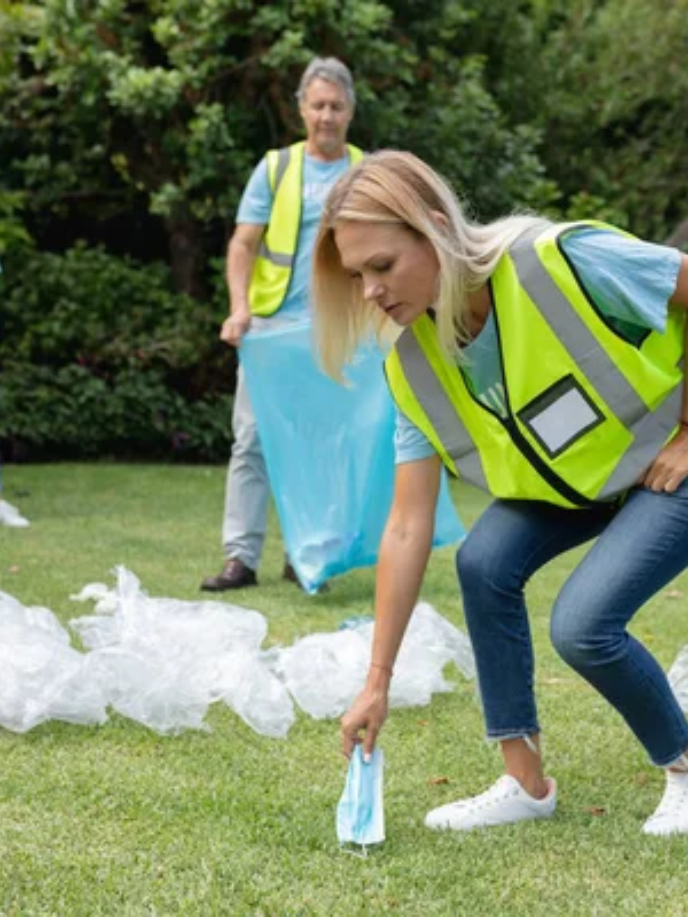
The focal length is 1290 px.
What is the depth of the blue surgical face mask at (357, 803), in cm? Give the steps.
Endpoints: (358, 744), (360, 847)
Real span ≈ 20.0 cm
Span in the image = √((360 − 358)² + (847 − 744)²) = 103 px
Distance = focal length × real span / span in the image = 1290 × 20.0 / 103 = 250.5 cm
